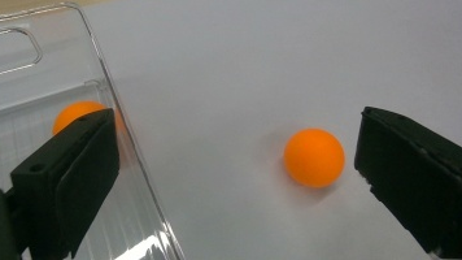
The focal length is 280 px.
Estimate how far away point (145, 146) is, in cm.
21.4
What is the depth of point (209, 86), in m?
0.252
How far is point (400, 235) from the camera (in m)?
0.189
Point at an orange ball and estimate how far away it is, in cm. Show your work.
Pixel: (313, 154)
Edges: (284, 157), (344, 157)
Size in pixels = 344 - 284 = 60 px
Real size ≈ 3.8 cm
Depth = focal length · real size / size in pixels = 280 · 3.8 / 60 = 17.7 cm
